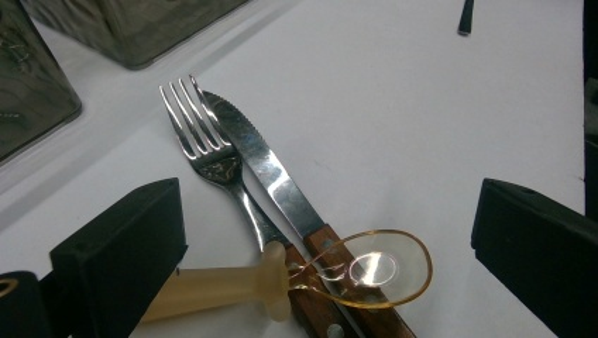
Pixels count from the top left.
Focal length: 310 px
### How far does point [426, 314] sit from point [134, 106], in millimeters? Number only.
181

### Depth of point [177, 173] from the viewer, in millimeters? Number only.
151

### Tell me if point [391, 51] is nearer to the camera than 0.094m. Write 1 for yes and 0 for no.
0

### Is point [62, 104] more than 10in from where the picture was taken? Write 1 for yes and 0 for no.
0

